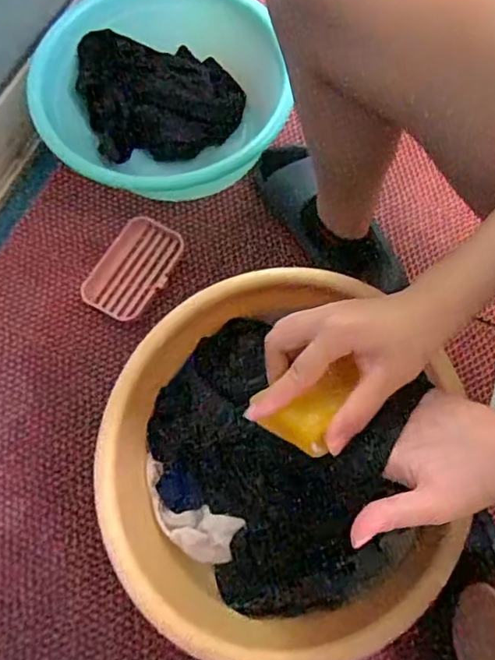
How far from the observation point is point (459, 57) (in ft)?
1.40

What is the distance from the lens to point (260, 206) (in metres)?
0.76

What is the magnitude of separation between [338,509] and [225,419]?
15.5 cm

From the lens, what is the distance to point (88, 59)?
0.75 m

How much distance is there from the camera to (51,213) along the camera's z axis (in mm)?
821

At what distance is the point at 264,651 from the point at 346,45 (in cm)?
52.1

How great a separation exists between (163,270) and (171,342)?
16.3cm

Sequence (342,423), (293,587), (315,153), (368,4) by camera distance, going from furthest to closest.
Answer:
(293,587) → (315,153) → (368,4) → (342,423)

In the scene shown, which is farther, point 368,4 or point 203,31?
point 203,31

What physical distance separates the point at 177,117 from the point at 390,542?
1.978 ft

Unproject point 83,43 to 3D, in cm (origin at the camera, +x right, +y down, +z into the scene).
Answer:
(-21.7, -38.3, 74.1)

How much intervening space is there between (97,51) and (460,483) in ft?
2.33

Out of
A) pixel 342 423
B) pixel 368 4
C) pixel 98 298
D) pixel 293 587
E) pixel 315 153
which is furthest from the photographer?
pixel 98 298

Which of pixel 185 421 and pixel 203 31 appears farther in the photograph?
pixel 203 31

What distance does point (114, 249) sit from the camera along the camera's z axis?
0.77 m

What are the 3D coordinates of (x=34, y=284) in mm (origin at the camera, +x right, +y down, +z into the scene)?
(-285, -70, 826)

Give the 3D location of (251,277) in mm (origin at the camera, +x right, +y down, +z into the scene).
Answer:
(7, -60, 624)

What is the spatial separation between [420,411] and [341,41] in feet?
0.97

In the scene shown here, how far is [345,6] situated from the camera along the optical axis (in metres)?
0.40

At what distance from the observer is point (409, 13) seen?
402 mm

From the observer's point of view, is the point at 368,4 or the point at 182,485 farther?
the point at 182,485

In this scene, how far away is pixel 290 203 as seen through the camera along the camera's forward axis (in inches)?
29.72

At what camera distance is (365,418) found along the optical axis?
0.36 m
